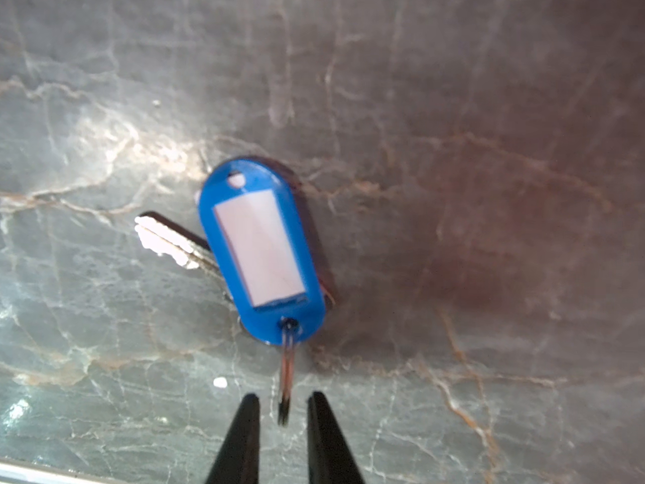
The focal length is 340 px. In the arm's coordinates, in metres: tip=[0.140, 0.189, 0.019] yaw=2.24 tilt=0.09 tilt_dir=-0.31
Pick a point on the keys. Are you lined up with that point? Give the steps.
Keys: pixel (262, 246)
Spot straight below the gripper: (282, 398)
Gap right in the image ≈ -0.005 m
Gap up in the image ≈ 0.046 m
Image right, in the arm's axes = (cos(yaw), sin(yaw)) = (cos(2.24), sin(2.24)) = (-0.620, 0.784)
Image up, in the arm's axes = (-sin(yaw), cos(yaw)) = (-0.784, -0.620)
Move = gap right × image right + gap up × image up = -0.005 × (-0.620, 0.784) + 0.046 × (-0.784, -0.620) = (-0.033, -0.032) m
Target = tip + move = (0.140, 0.189) + (-0.033, -0.032) = (0.107, 0.157) m
Length of the move = √((-0.033)² + (-0.032)²) = 0.046 m
Lined up (within 0.02 m)? 0.046 ≥ 0.02, so no
